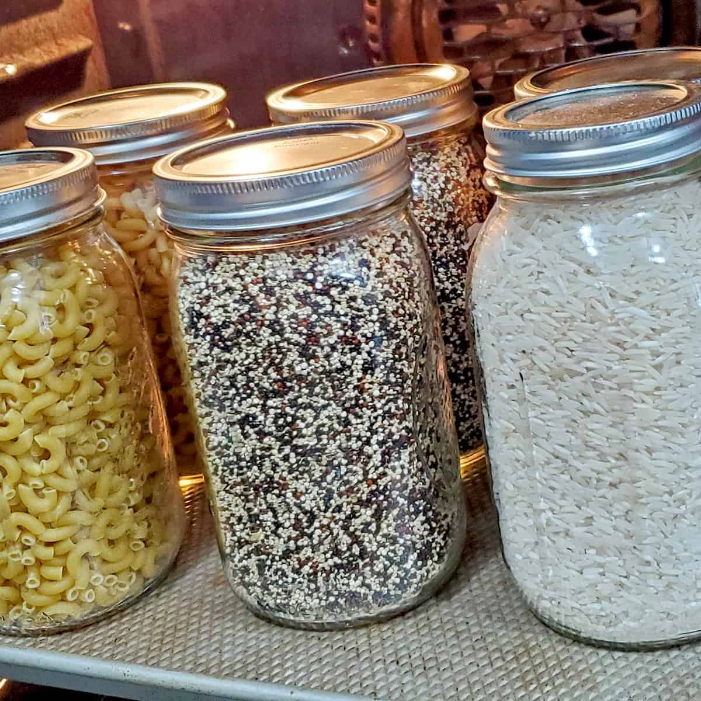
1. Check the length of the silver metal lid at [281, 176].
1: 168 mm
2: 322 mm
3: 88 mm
3
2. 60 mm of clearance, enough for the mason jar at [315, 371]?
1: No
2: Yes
1
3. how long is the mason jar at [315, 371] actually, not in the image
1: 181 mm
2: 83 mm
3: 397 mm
1
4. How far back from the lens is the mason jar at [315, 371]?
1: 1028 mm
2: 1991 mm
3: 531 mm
3
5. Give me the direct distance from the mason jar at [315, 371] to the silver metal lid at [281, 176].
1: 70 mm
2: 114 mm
1
